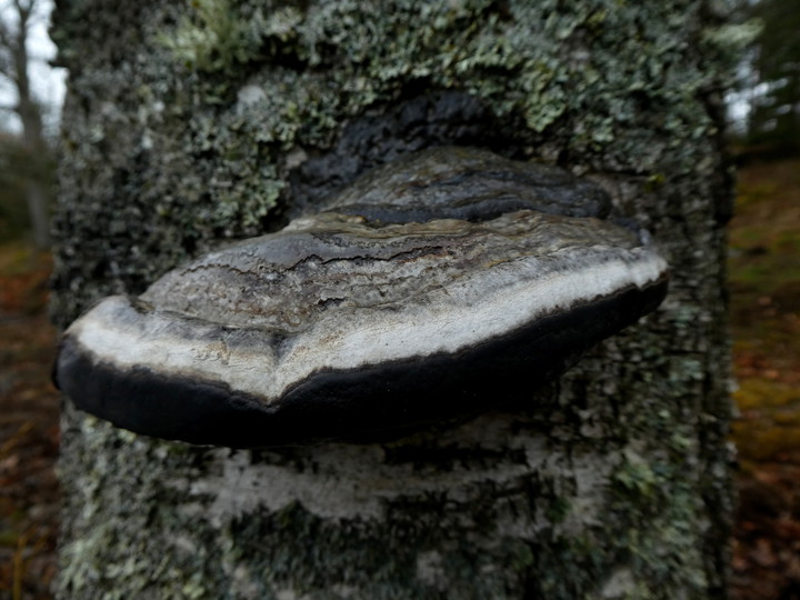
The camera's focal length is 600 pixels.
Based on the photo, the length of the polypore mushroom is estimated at 19 cm.
